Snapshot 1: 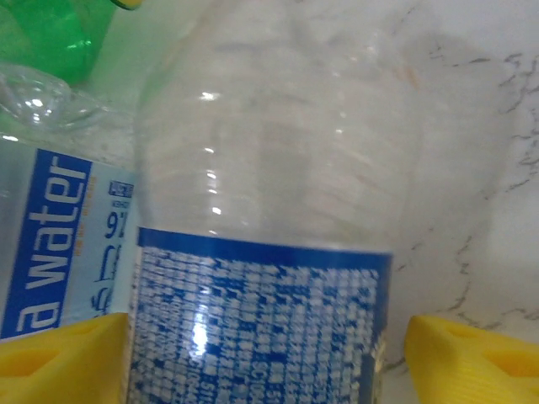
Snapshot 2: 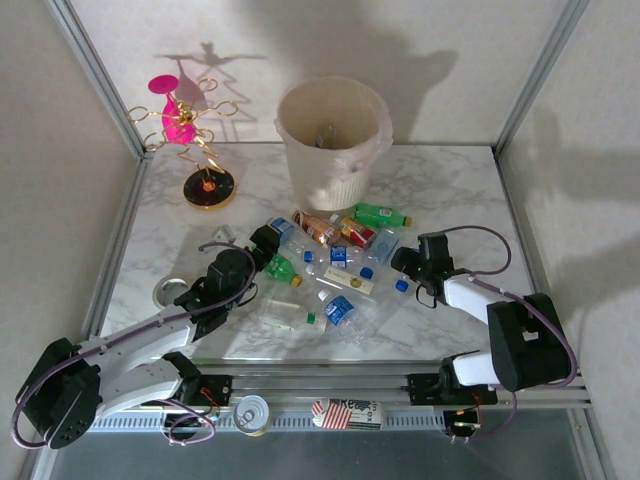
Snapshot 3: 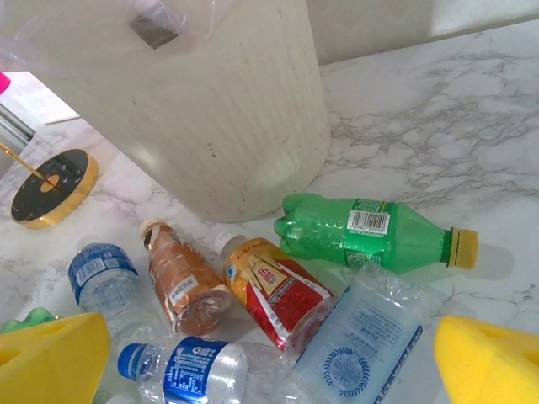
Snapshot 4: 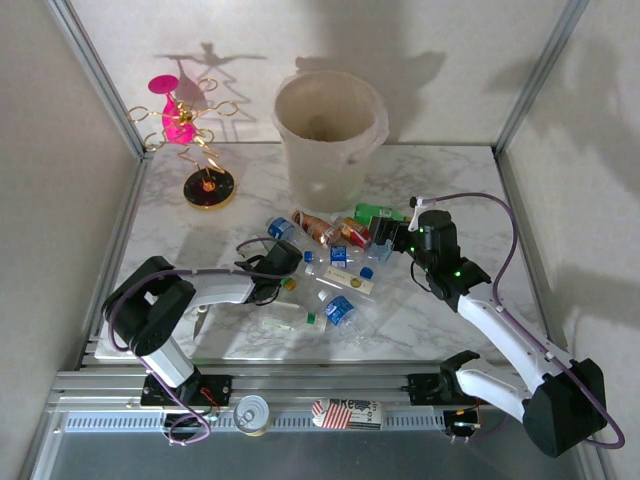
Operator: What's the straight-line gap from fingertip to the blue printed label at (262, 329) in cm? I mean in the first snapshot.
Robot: 3.5
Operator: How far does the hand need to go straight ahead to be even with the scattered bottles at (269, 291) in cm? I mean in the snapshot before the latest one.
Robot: 13.7
